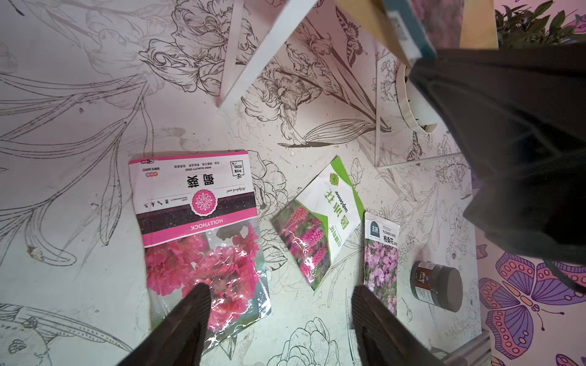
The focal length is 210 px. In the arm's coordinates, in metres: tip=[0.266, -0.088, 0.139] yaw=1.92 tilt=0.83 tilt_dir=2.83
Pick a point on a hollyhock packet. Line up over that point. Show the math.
Hollyhock packet: pixel (196, 227)
Going straight down, the gripper lands at: (211, 253)
Offset right in the image ~ -0.015 m
Offset up in the image ~ 0.024 m
Image right, in the arm's axes = (cos(yaw), sin(yaw)) = (cos(1.92), sin(1.92)) = (-0.342, 0.940)
Image up, in the arm's axes = (-sin(yaw), cos(yaw)) = (-0.940, -0.342)
Move = offset right * image right + offset up * image up = -0.015 * (-0.342, 0.940) + 0.024 * (-0.940, -0.342) = (-0.017, -0.022) m
Target = tip + move = (0.266, -0.088) + (-0.017, -0.022) = (0.249, -0.110) m
Length of the move = sqrt((-0.017)**2 + (-0.022)**2) = 0.028 m
Already lined up (within 0.02 m)? 0.028 >= 0.02, so no
